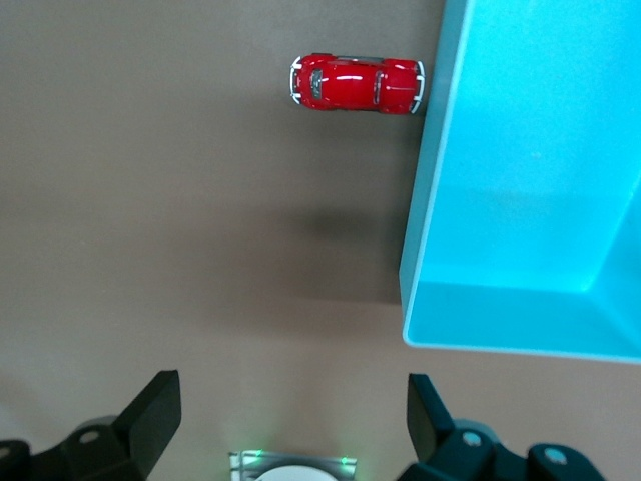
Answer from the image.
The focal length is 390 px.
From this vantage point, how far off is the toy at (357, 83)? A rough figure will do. 0.32 metres
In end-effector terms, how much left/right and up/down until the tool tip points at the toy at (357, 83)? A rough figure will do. Right: 0.04 metres and up: 0.17 metres
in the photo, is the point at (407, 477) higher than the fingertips No
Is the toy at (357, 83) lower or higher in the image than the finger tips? Higher
